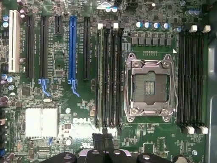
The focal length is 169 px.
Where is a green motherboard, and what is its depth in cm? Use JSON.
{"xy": [65, 100], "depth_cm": 24.8}
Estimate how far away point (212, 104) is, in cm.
25.0
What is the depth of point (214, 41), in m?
0.25
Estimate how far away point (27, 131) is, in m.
0.24
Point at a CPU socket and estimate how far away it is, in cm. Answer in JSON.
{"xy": [149, 85], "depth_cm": 25.1}
